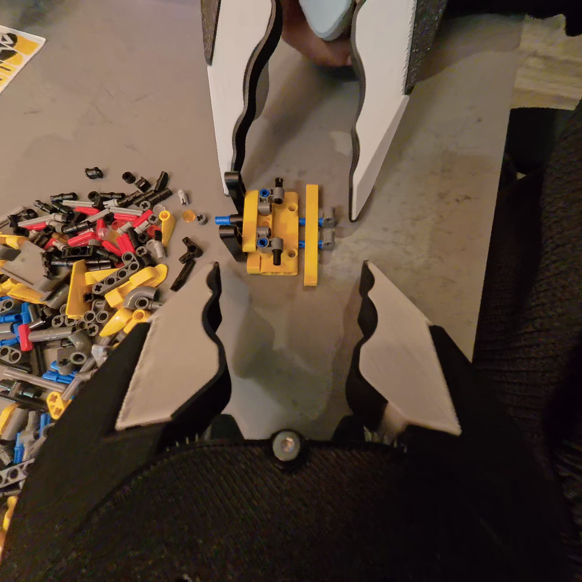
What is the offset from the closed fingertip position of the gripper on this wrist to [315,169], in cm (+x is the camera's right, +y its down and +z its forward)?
(1.8, -7.4, 2.5)

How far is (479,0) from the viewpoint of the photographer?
7.96 inches

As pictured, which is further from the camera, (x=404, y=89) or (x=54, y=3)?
(x=54, y=3)

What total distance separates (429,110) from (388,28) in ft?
0.34

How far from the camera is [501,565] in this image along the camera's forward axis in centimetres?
3.8

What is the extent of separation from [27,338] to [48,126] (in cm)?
17.0

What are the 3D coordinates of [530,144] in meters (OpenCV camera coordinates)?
(0.267, -0.164, 0.273)

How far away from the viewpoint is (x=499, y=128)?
181 millimetres

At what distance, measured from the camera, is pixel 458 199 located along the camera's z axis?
0.550 feet

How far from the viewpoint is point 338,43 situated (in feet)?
0.49

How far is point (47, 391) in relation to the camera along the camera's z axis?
142 mm

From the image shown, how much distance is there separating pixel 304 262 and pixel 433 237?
3.44 inches

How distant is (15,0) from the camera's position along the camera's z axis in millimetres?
232

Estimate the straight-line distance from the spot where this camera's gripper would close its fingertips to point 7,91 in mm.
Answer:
285

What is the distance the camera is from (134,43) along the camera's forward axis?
0.701ft

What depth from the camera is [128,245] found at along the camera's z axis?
0.16 metres

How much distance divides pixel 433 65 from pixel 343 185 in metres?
0.14

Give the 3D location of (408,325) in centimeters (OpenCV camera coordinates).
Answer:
(4.3, 1.3, 9.0)

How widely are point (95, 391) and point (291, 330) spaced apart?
99mm

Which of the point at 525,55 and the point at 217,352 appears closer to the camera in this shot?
the point at 217,352

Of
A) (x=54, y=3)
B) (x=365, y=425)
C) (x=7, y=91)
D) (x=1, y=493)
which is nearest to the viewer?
(x=365, y=425)

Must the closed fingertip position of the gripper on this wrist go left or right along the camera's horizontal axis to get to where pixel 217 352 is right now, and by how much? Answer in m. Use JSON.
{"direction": "left", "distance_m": 0.023}

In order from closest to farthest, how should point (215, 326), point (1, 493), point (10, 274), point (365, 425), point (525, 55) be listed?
point (365, 425), point (215, 326), point (1, 493), point (10, 274), point (525, 55)

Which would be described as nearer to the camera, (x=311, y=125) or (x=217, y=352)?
(x=217, y=352)

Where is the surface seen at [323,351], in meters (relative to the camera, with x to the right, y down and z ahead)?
(0.019, 0.036, 0.146)

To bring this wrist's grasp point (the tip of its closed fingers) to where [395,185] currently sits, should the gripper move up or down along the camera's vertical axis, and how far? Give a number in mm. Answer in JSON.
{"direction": "up", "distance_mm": 60}

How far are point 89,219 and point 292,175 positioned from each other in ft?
0.47
